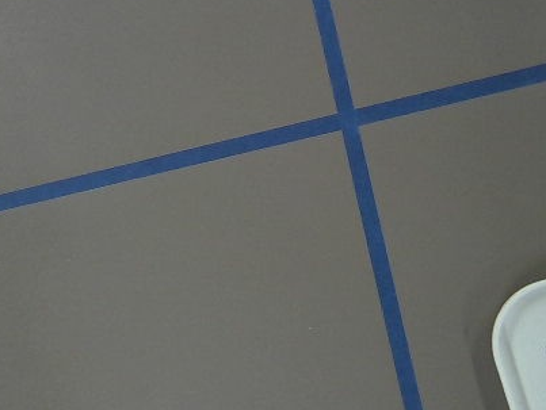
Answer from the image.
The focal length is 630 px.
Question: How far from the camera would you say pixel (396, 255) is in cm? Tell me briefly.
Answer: Approximately 35.7 cm.

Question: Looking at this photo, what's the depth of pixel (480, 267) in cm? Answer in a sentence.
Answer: I'd say 35.1 cm.

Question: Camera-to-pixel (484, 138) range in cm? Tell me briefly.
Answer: 35.0 cm or so.

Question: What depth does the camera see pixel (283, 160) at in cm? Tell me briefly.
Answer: 36.4 cm or so.

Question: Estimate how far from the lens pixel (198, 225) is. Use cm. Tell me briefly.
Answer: 37.0 cm, roughly.

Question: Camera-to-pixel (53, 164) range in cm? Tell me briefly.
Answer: About 38.1 cm from the camera.

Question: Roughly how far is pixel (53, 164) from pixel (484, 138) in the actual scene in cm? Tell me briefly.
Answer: Somewhere around 25.3 cm.

